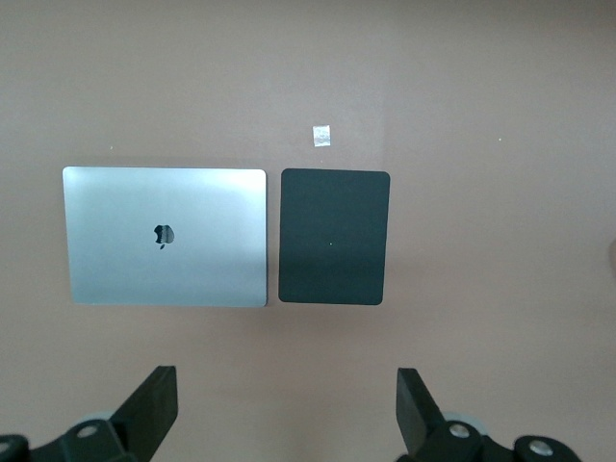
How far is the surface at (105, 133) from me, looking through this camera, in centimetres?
55.3
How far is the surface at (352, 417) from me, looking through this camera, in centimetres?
61.7
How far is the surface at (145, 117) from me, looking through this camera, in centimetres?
54.9
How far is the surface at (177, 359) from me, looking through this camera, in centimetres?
60.3
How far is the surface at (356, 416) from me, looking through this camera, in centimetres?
61.6
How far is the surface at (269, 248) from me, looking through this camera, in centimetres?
57.5
